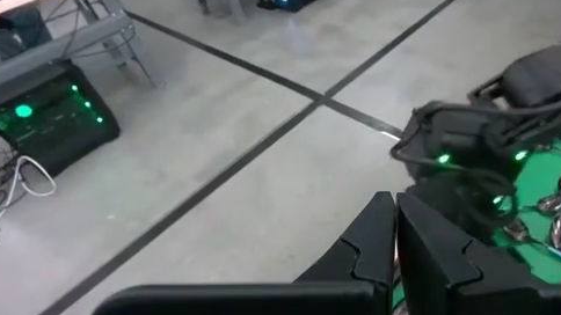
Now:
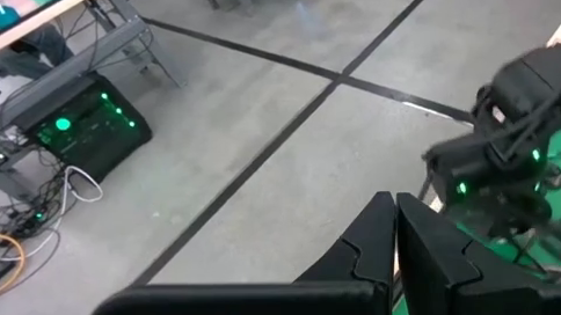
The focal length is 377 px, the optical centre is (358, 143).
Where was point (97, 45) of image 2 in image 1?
[75, 34]
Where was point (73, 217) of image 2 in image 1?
[18, 210]
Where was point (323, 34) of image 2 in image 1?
[311, 53]
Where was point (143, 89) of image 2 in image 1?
[117, 85]
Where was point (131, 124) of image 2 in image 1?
[99, 119]
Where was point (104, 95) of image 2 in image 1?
[74, 86]
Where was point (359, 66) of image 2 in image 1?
[342, 90]
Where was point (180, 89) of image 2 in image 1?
[156, 90]
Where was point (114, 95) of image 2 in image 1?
[84, 88]
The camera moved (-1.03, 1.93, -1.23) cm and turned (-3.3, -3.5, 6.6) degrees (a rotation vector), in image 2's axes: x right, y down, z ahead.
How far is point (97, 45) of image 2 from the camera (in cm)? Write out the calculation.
In image 1: (75, 34)
Lens distortion: small
Corrected for the turn = (75, 34) rotated by (3.3, 3.5, -6.6) degrees = (94, 47)
Disparity in x = 94 − 97 = -3 px, too small to triangulate
Depth ≈ 216.5 cm
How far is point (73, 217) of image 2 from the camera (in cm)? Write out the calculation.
In image 1: (18, 210)
Lens distortion: small
Corrected for the turn = (18, 210) rotated by (3.3, 3.5, -6.6) degrees = (69, 220)
Disparity in x = 69 − 73 = -4 px, too small to triangulate
Depth ≈ 204.9 cm
